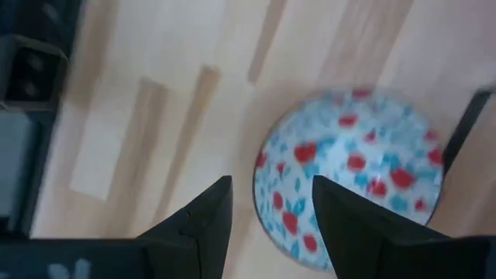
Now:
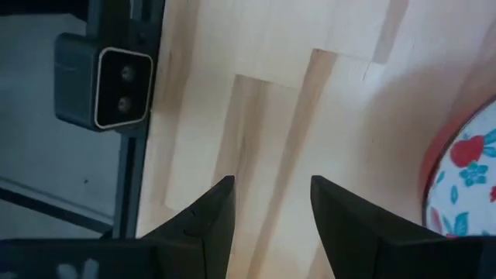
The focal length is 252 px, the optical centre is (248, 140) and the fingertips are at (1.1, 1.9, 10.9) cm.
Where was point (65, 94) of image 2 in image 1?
out of view
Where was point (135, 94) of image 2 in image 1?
[43, 81]
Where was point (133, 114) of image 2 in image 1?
[40, 98]
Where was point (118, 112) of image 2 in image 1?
[25, 94]
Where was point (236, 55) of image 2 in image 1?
[142, 60]
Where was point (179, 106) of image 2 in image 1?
[90, 98]
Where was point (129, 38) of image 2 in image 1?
[43, 33]
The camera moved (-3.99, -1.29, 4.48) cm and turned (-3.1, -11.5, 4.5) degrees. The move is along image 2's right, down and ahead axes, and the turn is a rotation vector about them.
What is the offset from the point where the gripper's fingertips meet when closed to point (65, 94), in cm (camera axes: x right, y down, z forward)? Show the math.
Same point in image 1: out of view, so can't triangulate
Depth ≈ 12.3 cm
Right of the camera = (x − centre x) × depth ÷ focal length = (65 − 248) × 12.3 ÷ 252 = -8.9 cm
Down from the camera = (y − centre y) × depth ÷ focal length = (94 − 140) × 12.3 ÷ 252 = -2.2 cm
Offset = (right, down, depth) − fingertips = (-8.9, -2.2, 12.3) − (1.1, 1.9, 10.9) = (-10.0, -4.1, 1.4) cm
Between the fingers? no
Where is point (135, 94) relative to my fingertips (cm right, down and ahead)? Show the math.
Same point in image 1: (43, 81)
Lens distortion: small, but the parallax is too slight for a reliable depth
Depth ≈ 14.9 cm
Right of the camera = (x − centre x) × depth ÷ focal length = (135 − 248) × 14.9 ÷ 252 = -6.7 cm
Down from the camera = (y − centre y) × depth ÷ focal length = (94 − 140) × 14.9 ÷ 252 = -2.7 cm
Offset = (right, down, depth) − fingertips = (-6.7, -2.7, 14.9) − (1.1, 1.9, 10.9) = (-7.8, -4.6, 4.0) cm
Between the fingers? no
